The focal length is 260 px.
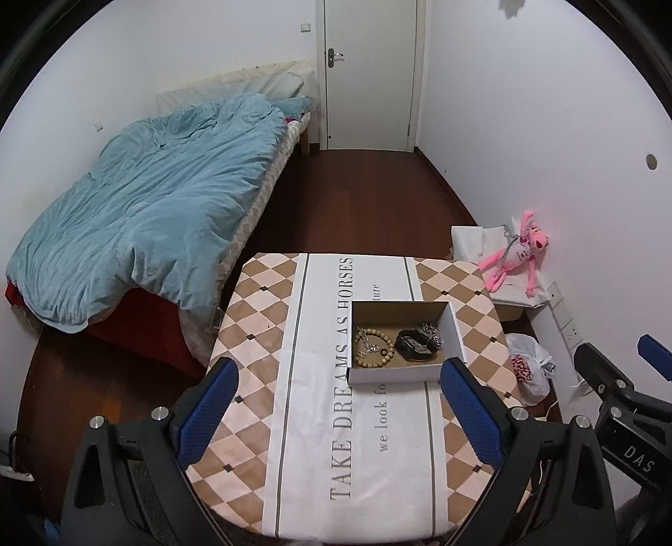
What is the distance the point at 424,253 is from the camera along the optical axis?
4.200ft

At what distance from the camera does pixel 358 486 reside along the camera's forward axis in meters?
0.28

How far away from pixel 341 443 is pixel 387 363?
6.11 inches

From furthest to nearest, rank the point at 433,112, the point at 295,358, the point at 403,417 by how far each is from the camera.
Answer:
the point at 433,112 → the point at 295,358 → the point at 403,417

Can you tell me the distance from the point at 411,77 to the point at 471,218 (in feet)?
4.86

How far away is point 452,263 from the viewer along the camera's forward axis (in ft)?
1.90

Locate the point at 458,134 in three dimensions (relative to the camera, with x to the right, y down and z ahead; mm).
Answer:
(790, -999, 1355)

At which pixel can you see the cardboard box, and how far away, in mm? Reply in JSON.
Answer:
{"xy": [403, 375], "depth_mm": 366}

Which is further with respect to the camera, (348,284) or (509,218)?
(509,218)

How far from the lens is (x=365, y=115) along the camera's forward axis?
2.00 meters

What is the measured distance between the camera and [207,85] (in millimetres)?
1521

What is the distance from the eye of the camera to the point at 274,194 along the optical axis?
1673mm

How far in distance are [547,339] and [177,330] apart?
122.5 cm

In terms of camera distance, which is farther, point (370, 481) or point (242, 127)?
point (242, 127)

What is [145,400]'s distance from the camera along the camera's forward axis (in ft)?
2.38

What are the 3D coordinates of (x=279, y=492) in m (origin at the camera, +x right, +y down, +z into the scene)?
(-0.084, 0.295, 0.274)

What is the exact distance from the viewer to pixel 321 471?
30.0cm

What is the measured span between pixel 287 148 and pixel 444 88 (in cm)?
127.2
